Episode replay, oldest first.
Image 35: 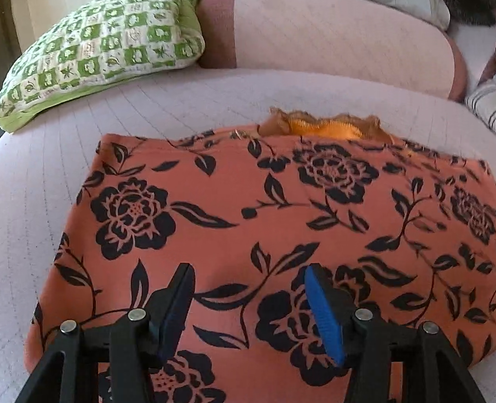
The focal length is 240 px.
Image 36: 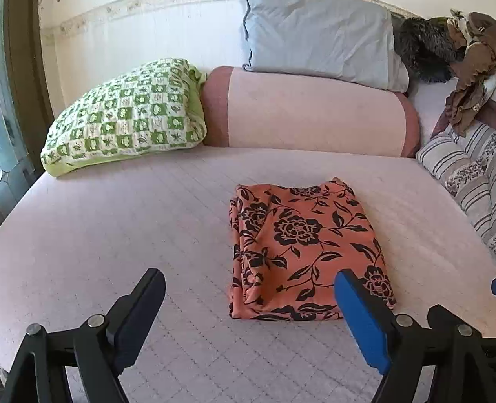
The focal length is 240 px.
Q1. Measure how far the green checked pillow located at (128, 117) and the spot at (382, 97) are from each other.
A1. ~80.4 cm

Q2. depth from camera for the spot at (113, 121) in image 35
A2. ~30.3 cm

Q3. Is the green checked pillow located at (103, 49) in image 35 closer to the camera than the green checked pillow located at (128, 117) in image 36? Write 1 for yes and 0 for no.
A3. 1

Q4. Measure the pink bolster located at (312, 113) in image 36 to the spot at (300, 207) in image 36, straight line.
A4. ~39.3 cm

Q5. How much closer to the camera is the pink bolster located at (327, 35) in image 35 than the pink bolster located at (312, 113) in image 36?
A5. 26.3 cm

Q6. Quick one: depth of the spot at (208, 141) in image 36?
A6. ~72.4 cm

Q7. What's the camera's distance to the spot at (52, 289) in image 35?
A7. ~10.9 cm

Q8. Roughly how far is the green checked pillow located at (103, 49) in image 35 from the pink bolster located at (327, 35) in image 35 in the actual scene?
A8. ~45.0 cm

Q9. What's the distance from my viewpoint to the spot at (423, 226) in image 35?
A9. ~15.1 cm

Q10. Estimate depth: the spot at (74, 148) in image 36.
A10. ~49.9 cm

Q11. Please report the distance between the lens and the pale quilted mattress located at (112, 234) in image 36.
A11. ~39.7 cm

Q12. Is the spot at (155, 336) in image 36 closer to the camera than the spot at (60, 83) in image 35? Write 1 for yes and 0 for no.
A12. 1

